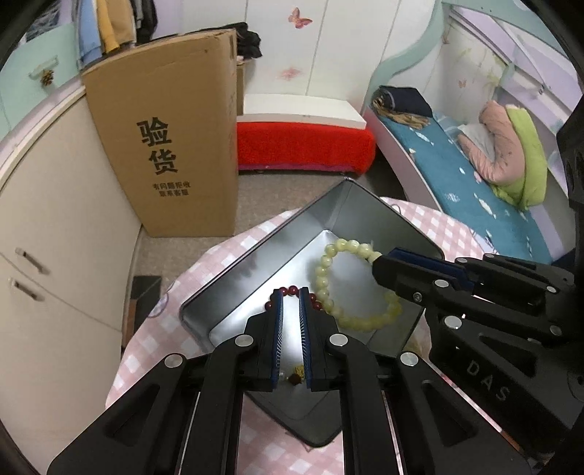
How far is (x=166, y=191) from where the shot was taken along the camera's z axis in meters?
0.759

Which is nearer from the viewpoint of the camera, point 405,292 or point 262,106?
point 405,292

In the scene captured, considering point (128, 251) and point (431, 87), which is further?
point (431, 87)

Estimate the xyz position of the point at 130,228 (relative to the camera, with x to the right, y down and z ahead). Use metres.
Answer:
(-0.691, -0.066, 0.810)

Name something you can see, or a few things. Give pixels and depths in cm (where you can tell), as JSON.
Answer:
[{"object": "bed", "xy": [475, 182], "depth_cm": 88.0}, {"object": "dark red bead bracelet", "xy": [292, 290]}, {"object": "tall cardboard box", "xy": [164, 146], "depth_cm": 59.4}, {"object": "pale yellow-green bead bracelet", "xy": [329, 277]}, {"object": "red bench", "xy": [303, 146], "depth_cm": 108.7}, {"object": "open grey metal tin", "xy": [256, 263], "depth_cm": 13.2}]

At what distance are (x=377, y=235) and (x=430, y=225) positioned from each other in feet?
0.407

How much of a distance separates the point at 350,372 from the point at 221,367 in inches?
1.68

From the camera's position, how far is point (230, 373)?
6.3cm

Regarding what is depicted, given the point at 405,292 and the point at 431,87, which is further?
the point at 431,87

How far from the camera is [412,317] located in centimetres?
11.8

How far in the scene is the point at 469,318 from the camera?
0.062m

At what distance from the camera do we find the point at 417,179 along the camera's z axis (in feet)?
2.821

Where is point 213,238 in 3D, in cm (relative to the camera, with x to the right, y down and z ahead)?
(-35.5, -2.6, 103.6)

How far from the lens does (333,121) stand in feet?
3.353

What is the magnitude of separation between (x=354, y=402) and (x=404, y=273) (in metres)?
0.079

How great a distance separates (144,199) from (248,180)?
24.26 inches

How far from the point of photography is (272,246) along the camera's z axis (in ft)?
0.448

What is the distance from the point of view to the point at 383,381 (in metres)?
0.063
